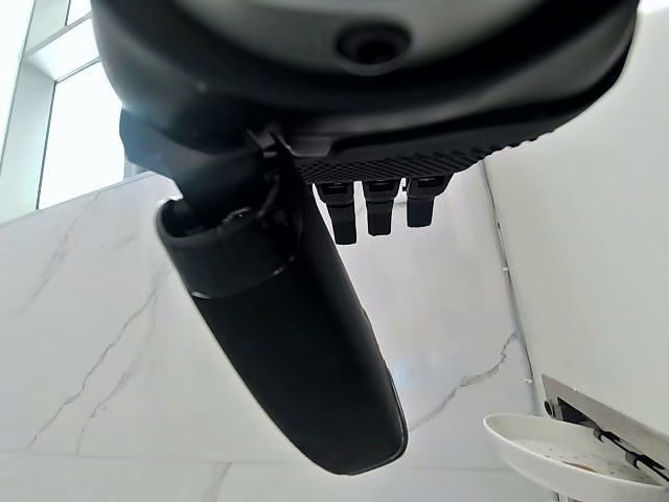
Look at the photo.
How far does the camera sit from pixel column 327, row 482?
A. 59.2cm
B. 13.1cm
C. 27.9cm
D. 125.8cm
A.
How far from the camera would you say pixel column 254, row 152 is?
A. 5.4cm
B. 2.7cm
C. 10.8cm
A.
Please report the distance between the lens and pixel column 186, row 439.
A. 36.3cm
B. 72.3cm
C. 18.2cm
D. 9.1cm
B.
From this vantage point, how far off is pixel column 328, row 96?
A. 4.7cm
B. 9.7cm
A.
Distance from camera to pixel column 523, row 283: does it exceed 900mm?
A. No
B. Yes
A.
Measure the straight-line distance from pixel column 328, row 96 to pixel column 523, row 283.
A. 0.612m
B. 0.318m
A.
